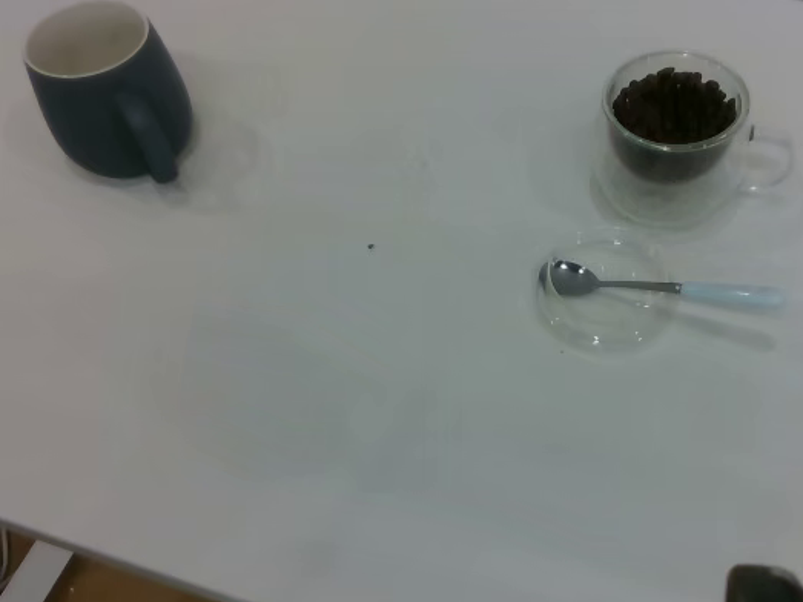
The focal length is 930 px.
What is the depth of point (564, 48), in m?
0.691
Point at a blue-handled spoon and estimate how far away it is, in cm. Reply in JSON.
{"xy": [660, 284], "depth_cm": 57.5}
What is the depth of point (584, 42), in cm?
69.4
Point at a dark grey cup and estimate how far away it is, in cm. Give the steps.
Pixel: (103, 89)
Edges: (48, 125), (177, 70)
Size in pixels = sqrt((177 - 48)**2 + (125 - 70)**2) = 140 px
Real size ~ 8.8 cm
Depth = focal length * real size / size in pixels = 930 * 8.8 / 140 = 58.5 cm
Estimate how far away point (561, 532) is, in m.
0.494
